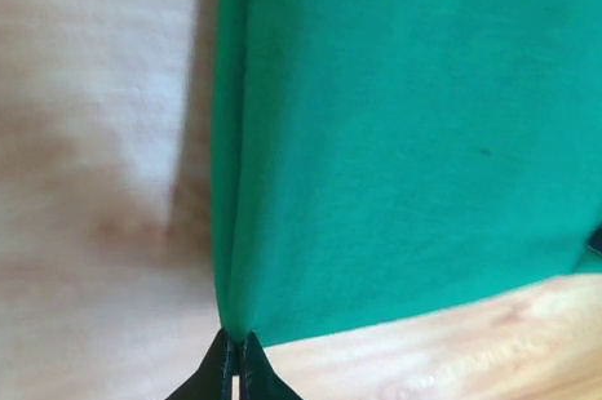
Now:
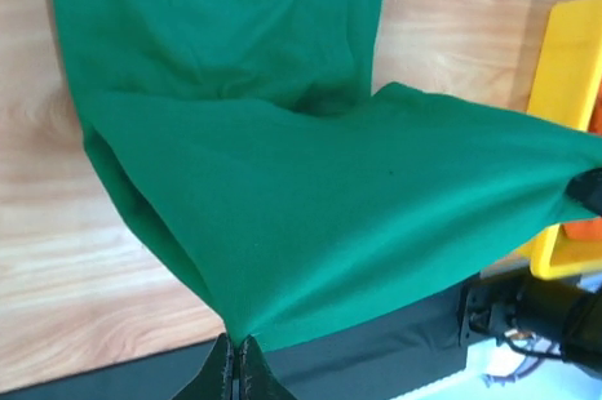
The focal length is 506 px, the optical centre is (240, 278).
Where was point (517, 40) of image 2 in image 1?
out of view
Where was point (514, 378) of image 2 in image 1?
out of view
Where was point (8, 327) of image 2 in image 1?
out of view
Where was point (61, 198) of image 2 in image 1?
out of view
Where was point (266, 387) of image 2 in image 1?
on the gripper
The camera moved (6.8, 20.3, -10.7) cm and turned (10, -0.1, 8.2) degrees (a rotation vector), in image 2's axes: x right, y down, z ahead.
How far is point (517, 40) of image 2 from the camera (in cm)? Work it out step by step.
Same point in image 1: out of view, so can't triangulate
Depth ~ 42.7 cm
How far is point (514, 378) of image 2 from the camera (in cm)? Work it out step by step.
Same point in image 1: out of view, so can't triangulate
Depth ~ 59.3 cm
